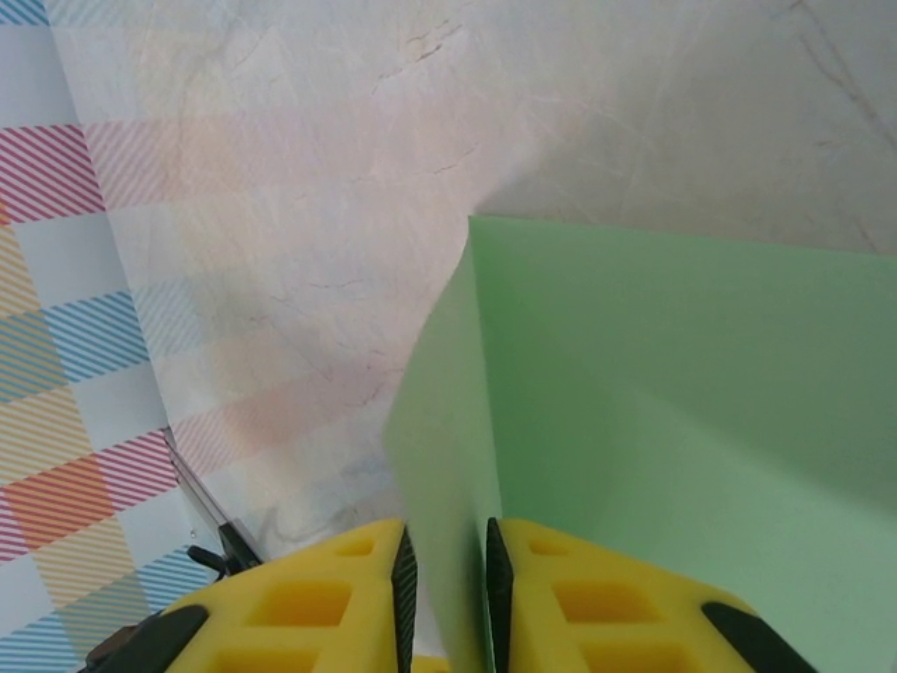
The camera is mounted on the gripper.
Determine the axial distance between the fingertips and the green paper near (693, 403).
around 0.9 in
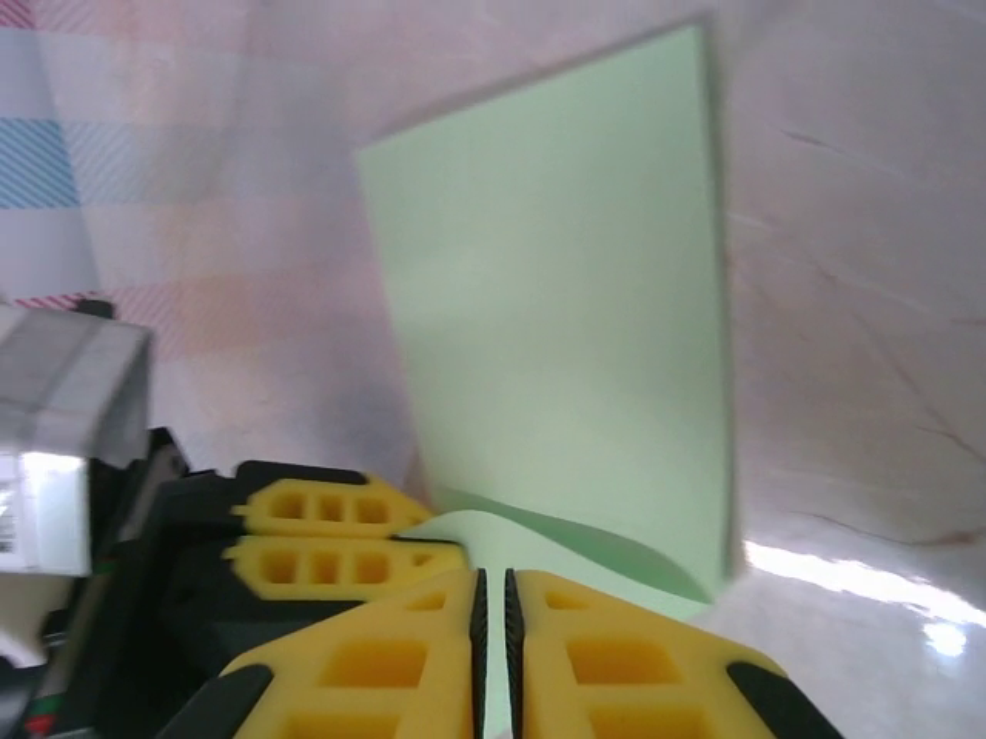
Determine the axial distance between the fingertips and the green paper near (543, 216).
around 2.5 in
